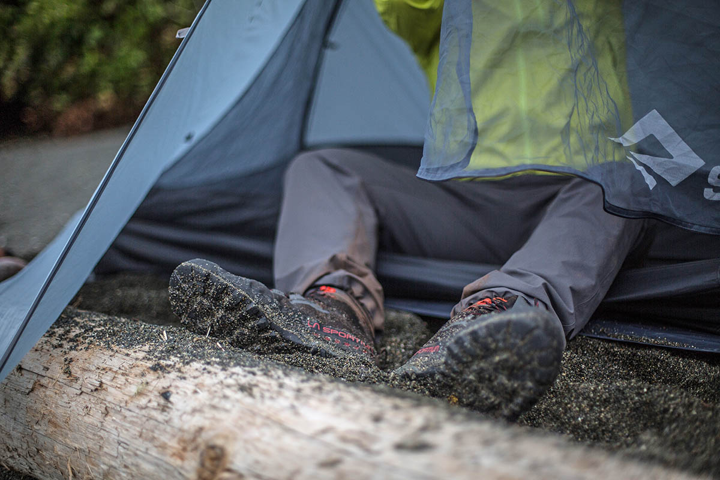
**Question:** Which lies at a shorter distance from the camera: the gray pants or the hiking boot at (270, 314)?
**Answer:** the hiking boot

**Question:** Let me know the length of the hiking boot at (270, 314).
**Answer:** 0.260 m

